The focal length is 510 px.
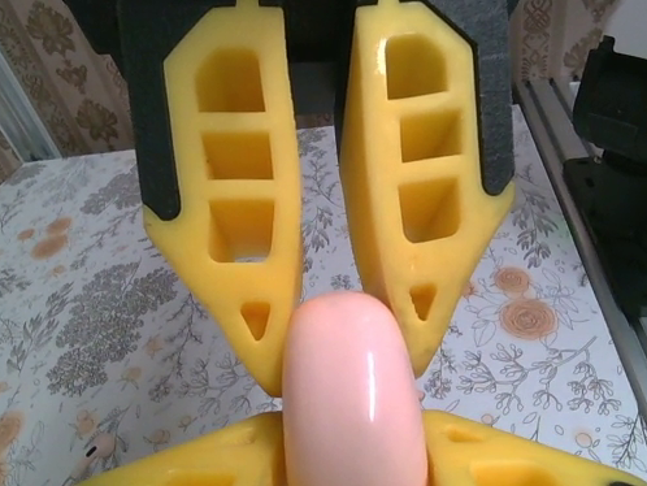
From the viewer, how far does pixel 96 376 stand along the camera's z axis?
402mm

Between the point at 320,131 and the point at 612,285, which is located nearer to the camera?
the point at 612,285

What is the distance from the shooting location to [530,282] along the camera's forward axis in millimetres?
387

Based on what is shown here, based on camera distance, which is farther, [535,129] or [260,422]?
[535,129]

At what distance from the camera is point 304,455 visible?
0.066 meters

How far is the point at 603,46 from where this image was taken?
0.329 metres

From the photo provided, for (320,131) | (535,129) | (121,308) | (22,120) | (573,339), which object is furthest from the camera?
(22,120)

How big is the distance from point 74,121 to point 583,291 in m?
0.751

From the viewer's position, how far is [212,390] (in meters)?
0.369

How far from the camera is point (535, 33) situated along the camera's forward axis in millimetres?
617

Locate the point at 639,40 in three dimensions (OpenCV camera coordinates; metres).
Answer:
(0.199, -0.127, 0.309)

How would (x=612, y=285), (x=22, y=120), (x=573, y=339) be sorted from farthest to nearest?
(x=22, y=120), (x=612, y=285), (x=573, y=339)

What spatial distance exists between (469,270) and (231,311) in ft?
0.133

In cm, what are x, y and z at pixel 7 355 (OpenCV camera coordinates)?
(-27.3, 9.7, 44.3)

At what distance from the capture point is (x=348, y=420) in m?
0.065

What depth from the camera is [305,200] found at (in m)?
0.538

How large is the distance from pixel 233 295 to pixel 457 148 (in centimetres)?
4.6

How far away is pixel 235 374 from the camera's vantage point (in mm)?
376

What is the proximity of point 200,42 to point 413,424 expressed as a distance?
67mm

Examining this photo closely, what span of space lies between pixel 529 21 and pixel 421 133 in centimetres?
62.5

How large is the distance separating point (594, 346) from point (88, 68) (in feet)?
2.384

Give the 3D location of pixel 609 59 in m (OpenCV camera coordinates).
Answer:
(0.191, -0.122, 0.328)
